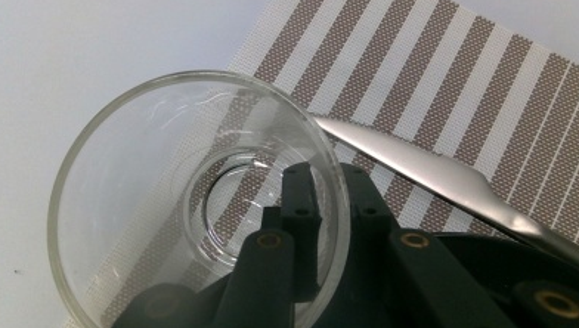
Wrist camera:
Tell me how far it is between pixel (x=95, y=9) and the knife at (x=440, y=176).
8.2 inches

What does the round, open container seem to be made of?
It seems to be made of clear glass or plastic.

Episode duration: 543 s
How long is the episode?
The episode lasts 543 seconds.

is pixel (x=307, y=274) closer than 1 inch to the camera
no

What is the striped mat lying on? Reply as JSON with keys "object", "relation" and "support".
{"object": "striped mat", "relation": "on", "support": "white surface"}

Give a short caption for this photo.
Gripper at a clear cup beside a knife

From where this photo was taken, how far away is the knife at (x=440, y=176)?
6.4 inches

